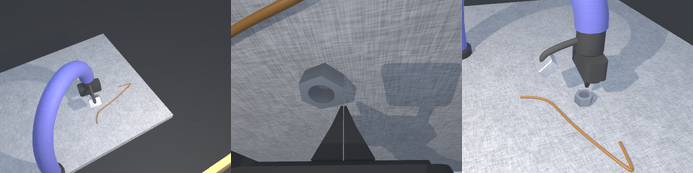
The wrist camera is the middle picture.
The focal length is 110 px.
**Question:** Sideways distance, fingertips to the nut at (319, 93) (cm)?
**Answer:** left: 2.6

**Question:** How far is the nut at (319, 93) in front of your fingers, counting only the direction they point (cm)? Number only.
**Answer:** 1.6

